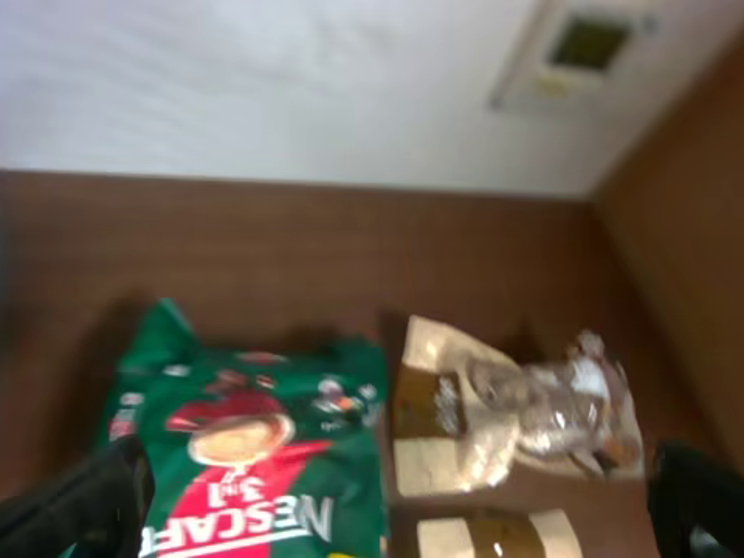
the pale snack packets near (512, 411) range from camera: 0.439 m.
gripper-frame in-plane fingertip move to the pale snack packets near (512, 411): Right by 0.096 m, then down by 0.217 m.
